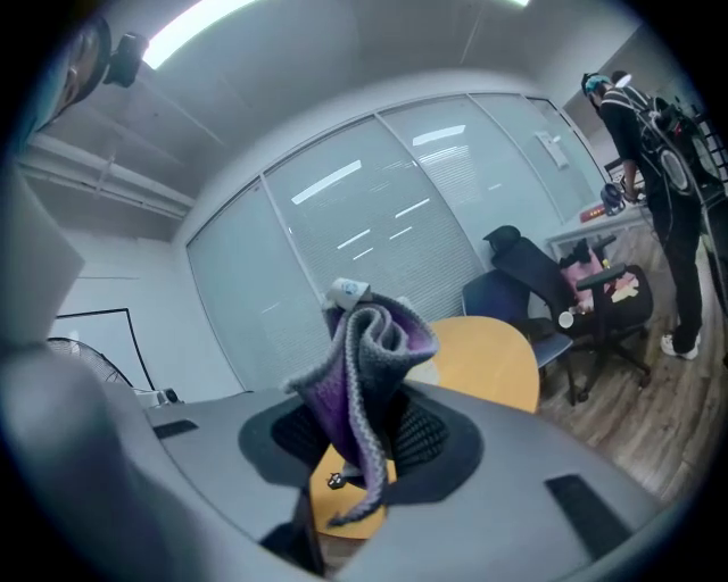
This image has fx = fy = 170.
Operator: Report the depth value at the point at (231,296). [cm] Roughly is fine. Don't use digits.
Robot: One hundred twenty centimetres
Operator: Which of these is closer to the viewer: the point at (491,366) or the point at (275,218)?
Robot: The point at (491,366)
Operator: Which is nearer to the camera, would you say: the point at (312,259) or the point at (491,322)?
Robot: The point at (491,322)
